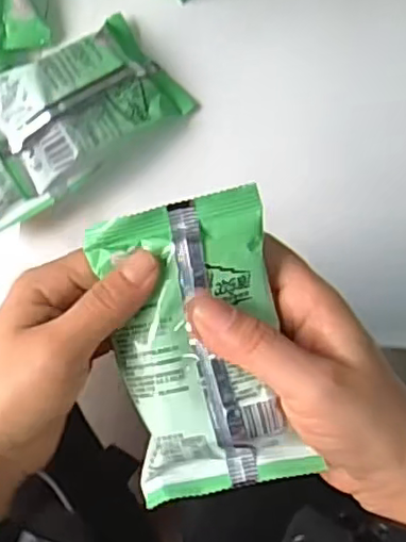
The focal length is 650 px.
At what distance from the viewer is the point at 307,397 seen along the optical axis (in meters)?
0.275

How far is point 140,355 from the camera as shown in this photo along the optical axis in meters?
0.292

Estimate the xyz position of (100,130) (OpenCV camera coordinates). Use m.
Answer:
(-0.065, -0.088, 0.402)

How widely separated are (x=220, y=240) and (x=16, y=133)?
6.73 inches

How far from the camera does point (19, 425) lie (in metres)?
0.271

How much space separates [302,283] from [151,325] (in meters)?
0.070

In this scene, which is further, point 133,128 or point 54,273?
point 133,128

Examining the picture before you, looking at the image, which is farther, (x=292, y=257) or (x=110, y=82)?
(x=110, y=82)

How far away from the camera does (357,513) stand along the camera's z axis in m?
0.312

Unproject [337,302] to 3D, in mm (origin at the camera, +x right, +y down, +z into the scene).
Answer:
(58, 13, 297)

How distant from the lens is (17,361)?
0.892 ft

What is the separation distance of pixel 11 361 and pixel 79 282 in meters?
0.047

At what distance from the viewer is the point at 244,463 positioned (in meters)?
0.303

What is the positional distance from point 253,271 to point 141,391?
0.237 feet

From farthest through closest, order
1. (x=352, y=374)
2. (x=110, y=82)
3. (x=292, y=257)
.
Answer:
(x=110, y=82)
(x=292, y=257)
(x=352, y=374)

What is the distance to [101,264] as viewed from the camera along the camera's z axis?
0.964 ft

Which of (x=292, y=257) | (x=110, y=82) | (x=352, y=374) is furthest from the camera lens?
(x=110, y=82)

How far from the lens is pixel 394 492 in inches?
11.52

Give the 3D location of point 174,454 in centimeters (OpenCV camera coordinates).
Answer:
(-1.3, 7.9, 29.2)

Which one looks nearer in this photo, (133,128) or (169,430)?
(169,430)

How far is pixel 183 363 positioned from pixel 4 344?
0.077 metres

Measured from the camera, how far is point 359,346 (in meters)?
0.286

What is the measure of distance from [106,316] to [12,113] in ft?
0.592
